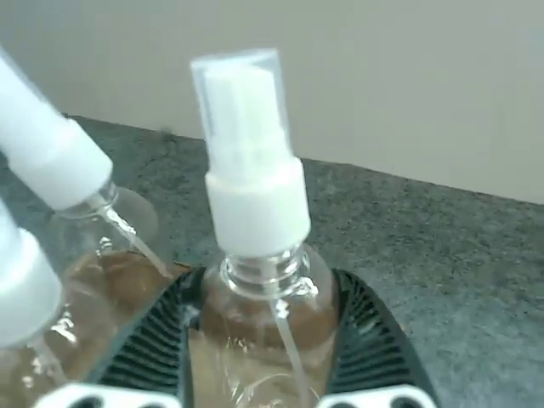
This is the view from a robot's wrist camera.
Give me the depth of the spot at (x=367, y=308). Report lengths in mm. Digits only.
100
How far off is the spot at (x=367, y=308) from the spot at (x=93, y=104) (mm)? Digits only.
343
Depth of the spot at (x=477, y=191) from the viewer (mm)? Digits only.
290
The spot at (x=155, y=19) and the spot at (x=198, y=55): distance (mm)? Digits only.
39
